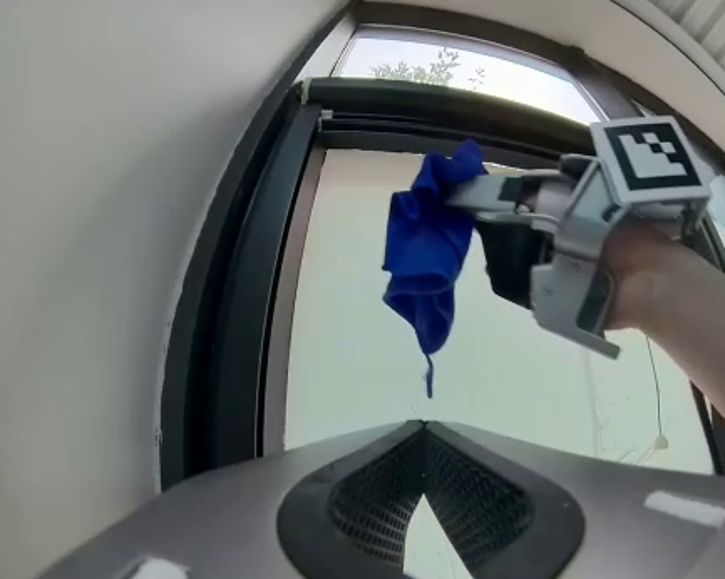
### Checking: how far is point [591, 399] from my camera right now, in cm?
approx. 24.1 cm

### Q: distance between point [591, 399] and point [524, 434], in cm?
approx. 12.3 cm

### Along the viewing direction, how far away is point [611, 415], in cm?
approx. 22.7 cm

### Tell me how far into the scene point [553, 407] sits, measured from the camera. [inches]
approx. 9.7 in

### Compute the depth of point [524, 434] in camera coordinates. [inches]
approx. 9.4 in

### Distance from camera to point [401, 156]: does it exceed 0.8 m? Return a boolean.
false

